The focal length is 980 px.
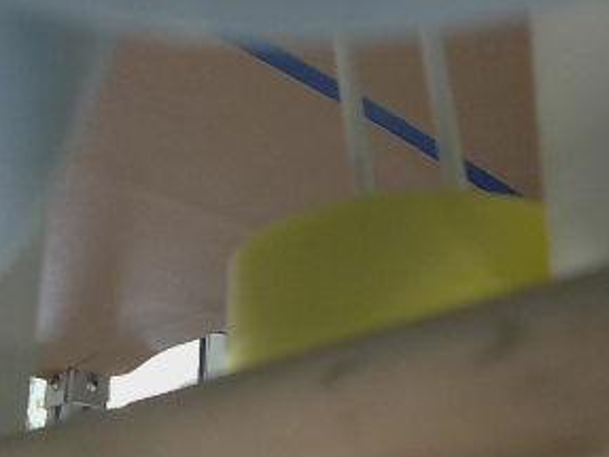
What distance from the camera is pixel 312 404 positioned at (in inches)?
3.06

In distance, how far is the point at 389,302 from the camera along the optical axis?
4.47 inches

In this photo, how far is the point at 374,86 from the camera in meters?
0.353

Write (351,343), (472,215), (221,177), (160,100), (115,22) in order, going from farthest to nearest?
(221,177) → (160,100) → (472,215) → (351,343) → (115,22)

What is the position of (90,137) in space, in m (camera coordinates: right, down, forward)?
(-0.084, -0.036, 0.389)

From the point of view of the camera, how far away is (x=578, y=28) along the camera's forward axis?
0.086 m

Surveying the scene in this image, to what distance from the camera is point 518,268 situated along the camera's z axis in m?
0.114

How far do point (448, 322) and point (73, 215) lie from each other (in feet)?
1.325

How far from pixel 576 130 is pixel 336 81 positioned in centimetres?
26.9

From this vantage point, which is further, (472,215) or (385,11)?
(472,215)

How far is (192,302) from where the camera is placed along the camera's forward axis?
0.572 metres

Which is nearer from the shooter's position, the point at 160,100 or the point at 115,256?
the point at 160,100

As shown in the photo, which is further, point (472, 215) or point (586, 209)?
point (472, 215)

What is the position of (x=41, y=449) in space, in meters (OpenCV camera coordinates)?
(-0.028, 0.023, 0.105)

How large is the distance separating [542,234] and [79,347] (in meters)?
0.562

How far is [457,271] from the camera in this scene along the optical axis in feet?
0.373

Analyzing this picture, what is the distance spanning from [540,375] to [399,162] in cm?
34.7

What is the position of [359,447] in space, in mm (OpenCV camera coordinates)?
(4, 17, 75)

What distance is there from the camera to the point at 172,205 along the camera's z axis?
1.470 ft

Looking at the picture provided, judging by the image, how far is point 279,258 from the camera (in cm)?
12.4

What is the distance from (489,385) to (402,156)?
339 millimetres

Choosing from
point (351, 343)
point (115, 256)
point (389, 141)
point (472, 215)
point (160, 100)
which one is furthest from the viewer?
point (115, 256)
